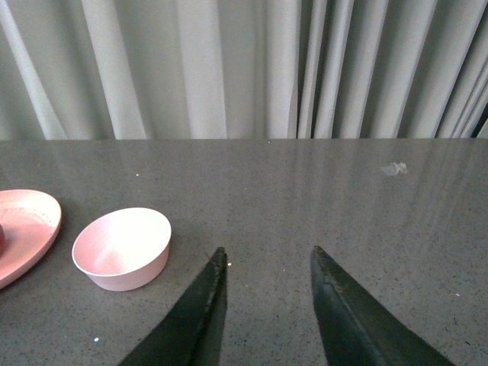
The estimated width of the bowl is 11.8 centimeters.
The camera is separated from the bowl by 41.7 centimeters.
